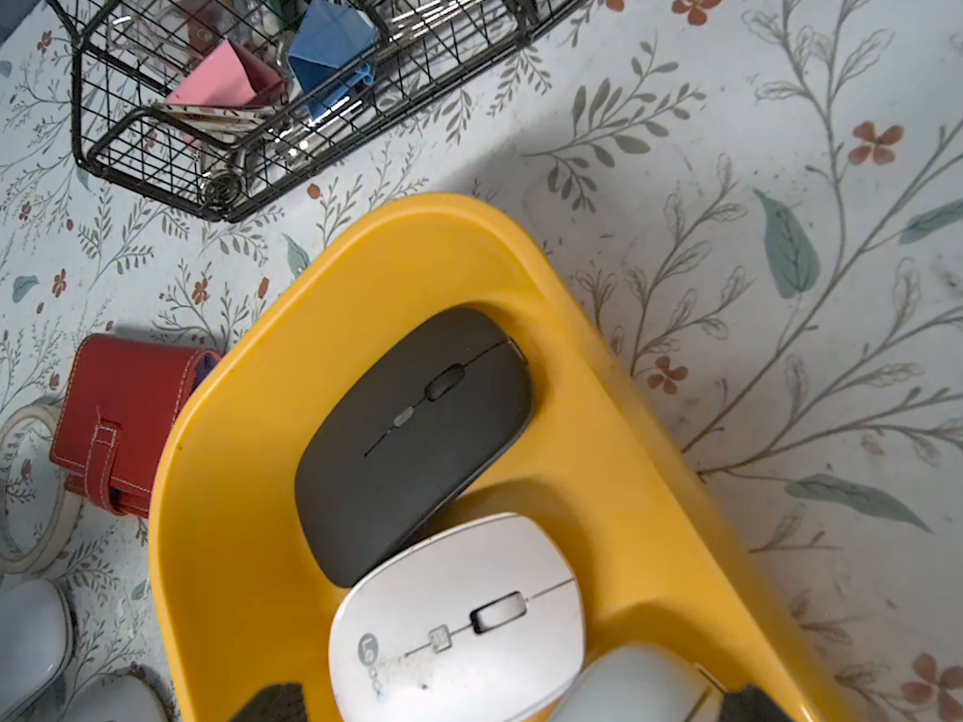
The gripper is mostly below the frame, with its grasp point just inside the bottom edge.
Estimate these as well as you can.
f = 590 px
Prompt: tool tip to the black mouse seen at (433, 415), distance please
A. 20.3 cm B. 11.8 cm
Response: B

